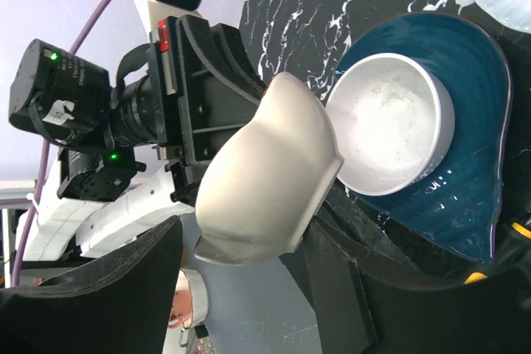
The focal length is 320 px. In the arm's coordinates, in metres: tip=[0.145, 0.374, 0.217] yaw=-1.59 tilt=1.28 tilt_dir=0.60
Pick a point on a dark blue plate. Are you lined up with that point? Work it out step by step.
Dark blue plate: pixel (448, 206)
Spot straight below the gripper: (458, 207)
Gap right in the picture ~ -0.008 m
Gap up in the picture ~ 0.000 m
Picture right, in the arm's axes = (cos(yaw), sin(yaw)) = (cos(-1.59), sin(-1.59)) = (-0.019, -1.000)
Picture up, in the arm's axes = (-sin(yaw), cos(yaw)) = (1.000, -0.019)
Move = gap right * picture right + gap up * picture up = -0.008 * (-0.019, -1.000) + 0.000 * (1.000, -0.019) = (0.000, 0.008) m
New position = tip + move = (0.145, 0.374) + (0.000, 0.008) = (0.145, 0.382) m
Length of the move = sqrt(0.000**2 + 0.008**2) = 0.008 m
Lined up (within 0.02 m)? 0.008 < 0.02, so yes
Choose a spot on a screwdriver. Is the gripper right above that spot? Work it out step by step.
Screwdriver: pixel (521, 232)
Spot straight below the gripper: (458, 207)
Gap right in the picture ~ 0.036 m
Gap up in the picture ~ -0.014 m
Picture right, in the arm's axes = (cos(yaw), sin(yaw)) = (cos(-1.59), sin(-1.59)) = (-0.019, -1.000)
Picture up, in the arm's axes = (-sin(yaw), cos(yaw)) = (1.000, -0.019)
Move = gap right * picture right + gap up * picture up = 0.036 * (-0.019, -1.000) + (-0.014) * (1.000, -0.019) = (-0.015, -0.036) m
New position = tip + move = (0.145, 0.374) + (-0.015, -0.036) = (0.130, 0.338) m
Length of the move = sqrt((-0.015)**2 + (-0.036)**2) = 0.039 m
Lined up (within 0.02 m)? 0.039 >= 0.02, so no
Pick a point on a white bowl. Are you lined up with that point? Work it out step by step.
White bowl: pixel (389, 107)
Spot straight below the gripper: (458, 207)
Gap right in the picture ~ -0.056 m
Gap up in the picture ~ 0.087 m
Picture right, in the arm's axes = (cos(yaw), sin(yaw)) = (cos(-1.59), sin(-1.59)) = (-0.019, -1.000)
Picture up, in the arm's axes = (-sin(yaw), cos(yaw)) = (1.000, -0.019)
Move = gap right * picture right + gap up * picture up = -0.056 * (-0.019, -1.000) + 0.087 * (1.000, -0.019) = (0.088, 0.054) m
New position = tip + move = (0.145, 0.374) + (0.088, 0.054) = (0.233, 0.428) m
Length of the move = sqrt(0.088**2 + 0.054**2) = 0.103 m
Lined up (within 0.02 m)? 0.103 >= 0.02, so no
